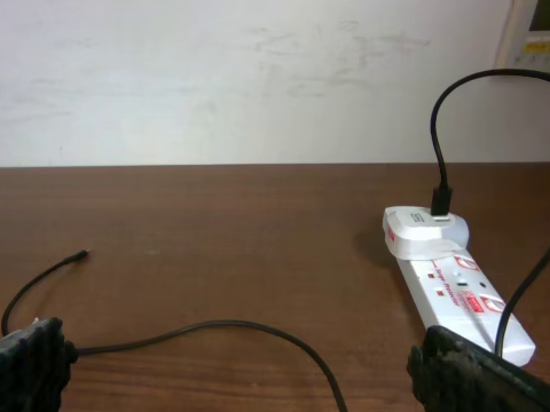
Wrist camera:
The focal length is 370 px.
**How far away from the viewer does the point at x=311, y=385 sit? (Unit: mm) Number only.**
274

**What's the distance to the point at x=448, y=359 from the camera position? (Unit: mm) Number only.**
85

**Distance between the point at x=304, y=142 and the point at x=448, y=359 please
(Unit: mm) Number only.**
548

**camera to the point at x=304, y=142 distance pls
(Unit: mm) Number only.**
615

